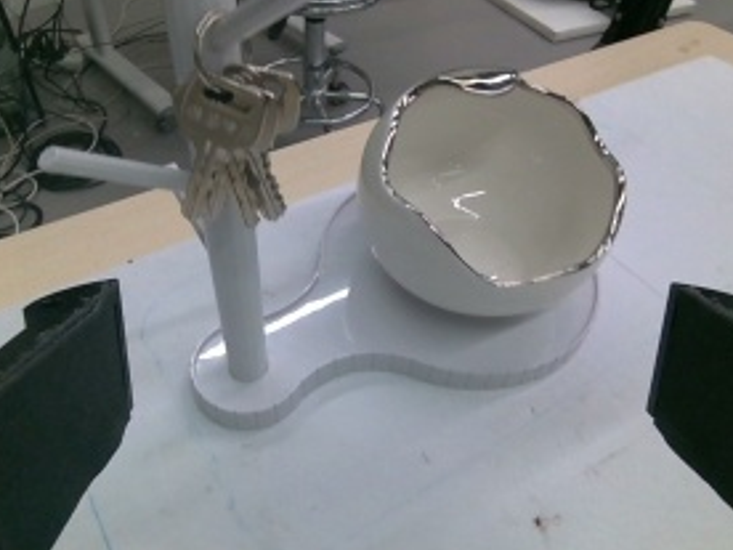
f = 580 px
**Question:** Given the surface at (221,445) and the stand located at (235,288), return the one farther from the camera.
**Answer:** surface at (221,445)

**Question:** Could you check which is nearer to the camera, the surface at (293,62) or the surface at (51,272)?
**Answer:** surface at (51,272)

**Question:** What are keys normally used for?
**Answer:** Opening locks.

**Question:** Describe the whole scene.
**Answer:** A glossy white stand sits on a white-covered table with a light wood edge, with keys hanging from its post and a silver-rimmed bowl on its base. Dark gripper fingers come in from the left and right edges. Behind the table are a grey floor, tangled cables and part of a chair or stool base.

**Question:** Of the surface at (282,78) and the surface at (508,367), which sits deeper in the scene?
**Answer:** surface at (508,367)

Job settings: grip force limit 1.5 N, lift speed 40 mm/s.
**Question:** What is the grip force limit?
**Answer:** The grip force limit is 1.5 N.

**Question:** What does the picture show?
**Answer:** A bunch of keys hangs from a white stand that also has a white bowl with a wavy silver rim on its base.

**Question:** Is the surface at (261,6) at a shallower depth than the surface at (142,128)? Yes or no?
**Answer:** yes

